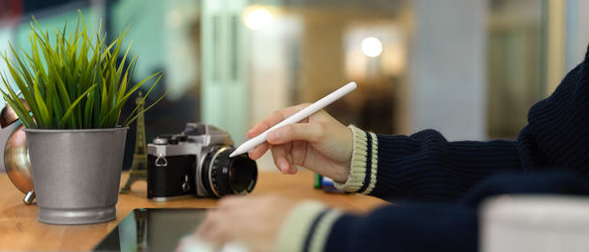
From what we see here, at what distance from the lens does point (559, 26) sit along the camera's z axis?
273cm

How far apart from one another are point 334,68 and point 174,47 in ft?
17.1

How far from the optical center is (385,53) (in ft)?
26.7

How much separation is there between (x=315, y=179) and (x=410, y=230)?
67 cm

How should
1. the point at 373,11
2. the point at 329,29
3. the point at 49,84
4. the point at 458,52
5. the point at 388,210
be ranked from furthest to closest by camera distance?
the point at 329,29 > the point at 373,11 > the point at 458,52 > the point at 49,84 > the point at 388,210

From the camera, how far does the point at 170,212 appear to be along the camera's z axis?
0.83 m

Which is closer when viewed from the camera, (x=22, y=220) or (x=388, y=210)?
(x=388, y=210)

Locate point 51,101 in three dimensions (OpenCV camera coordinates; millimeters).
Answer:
(-301, -30, 747)

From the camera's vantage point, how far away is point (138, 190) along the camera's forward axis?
3.44 ft

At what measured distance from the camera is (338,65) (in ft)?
25.6

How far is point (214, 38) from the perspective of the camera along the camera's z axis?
2.69 meters

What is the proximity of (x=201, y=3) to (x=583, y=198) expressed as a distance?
2409 millimetres

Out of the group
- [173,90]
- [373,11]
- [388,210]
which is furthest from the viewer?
[373,11]

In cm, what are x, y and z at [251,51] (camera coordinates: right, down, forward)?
(-20, -35, 280)

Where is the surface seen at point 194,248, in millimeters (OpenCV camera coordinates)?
(-93, 114, 564)

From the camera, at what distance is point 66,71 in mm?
763

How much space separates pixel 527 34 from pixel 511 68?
13.5 inches

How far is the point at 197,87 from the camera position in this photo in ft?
8.73

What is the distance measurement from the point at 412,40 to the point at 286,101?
173 centimetres

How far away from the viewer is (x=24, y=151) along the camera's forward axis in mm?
932

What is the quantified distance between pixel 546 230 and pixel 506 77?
3.93 m

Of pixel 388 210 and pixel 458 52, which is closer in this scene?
pixel 388 210

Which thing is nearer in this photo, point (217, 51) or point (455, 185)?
point (455, 185)
